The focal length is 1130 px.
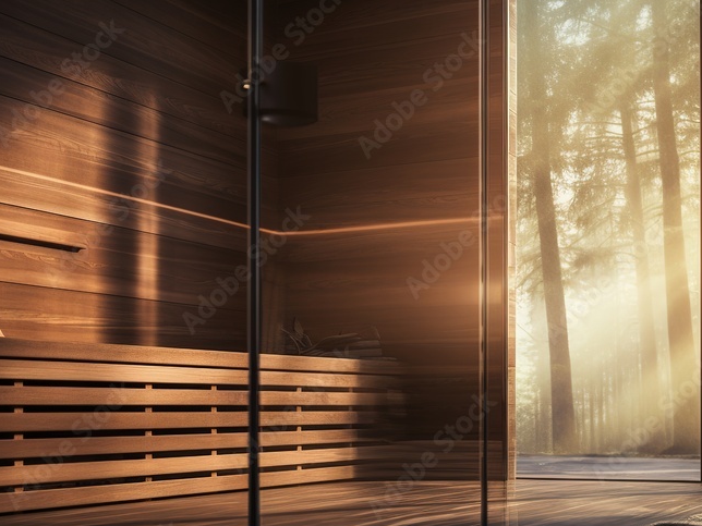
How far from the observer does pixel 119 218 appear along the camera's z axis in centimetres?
387

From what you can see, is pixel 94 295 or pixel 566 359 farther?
pixel 566 359

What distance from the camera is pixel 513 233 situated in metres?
4.56

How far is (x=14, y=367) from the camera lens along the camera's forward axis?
270 cm

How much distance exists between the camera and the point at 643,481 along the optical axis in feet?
13.6

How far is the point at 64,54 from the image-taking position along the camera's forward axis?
3.68m

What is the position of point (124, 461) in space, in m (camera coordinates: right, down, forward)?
(-0.60, 0.53, 3.00)

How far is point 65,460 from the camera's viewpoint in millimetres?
2837

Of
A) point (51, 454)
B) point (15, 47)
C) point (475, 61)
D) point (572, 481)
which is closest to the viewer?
point (475, 61)

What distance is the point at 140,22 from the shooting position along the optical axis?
3.99 m

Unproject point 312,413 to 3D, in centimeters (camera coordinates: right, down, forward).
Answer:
(-6, 24, 176)

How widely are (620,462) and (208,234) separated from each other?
6.13 feet

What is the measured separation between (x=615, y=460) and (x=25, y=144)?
2580mm

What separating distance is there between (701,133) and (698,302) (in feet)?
2.14

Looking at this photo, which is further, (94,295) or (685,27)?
(685,27)

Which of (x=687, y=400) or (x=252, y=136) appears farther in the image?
(x=687, y=400)

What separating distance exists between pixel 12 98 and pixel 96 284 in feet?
2.24

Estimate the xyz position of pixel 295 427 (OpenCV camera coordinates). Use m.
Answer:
(-0.08, 0.25, 1.69)

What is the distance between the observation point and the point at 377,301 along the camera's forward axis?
154cm

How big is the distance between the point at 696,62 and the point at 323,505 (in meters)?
3.47

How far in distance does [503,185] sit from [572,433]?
1182 millimetres

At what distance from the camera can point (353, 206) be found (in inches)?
62.5

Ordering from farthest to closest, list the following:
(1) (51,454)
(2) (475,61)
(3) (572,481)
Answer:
(3) (572,481) → (1) (51,454) → (2) (475,61)
